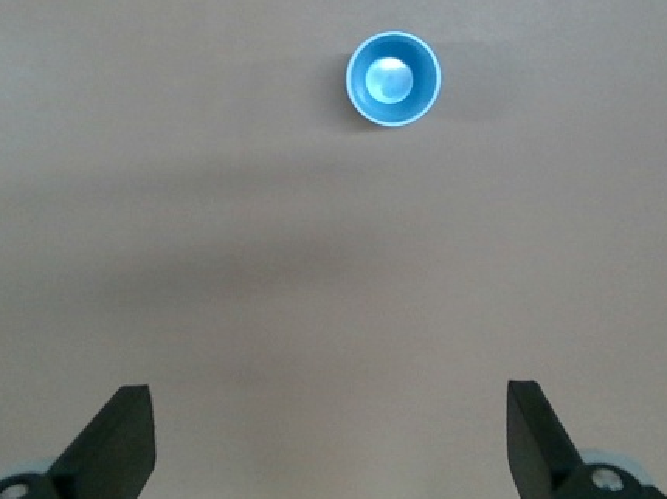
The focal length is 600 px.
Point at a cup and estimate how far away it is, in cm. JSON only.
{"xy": [393, 79], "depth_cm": 59.9}
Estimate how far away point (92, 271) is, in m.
0.64
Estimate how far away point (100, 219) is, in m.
0.63
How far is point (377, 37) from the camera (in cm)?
53.1
